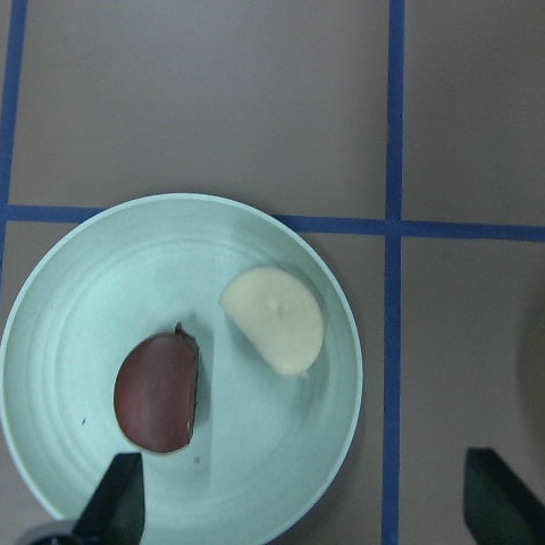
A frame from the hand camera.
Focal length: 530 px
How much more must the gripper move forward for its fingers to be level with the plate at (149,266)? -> 0.16m
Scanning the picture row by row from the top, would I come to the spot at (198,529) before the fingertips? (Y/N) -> N
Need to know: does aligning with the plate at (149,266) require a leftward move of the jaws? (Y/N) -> Y
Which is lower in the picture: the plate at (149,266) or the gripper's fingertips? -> the gripper's fingertips
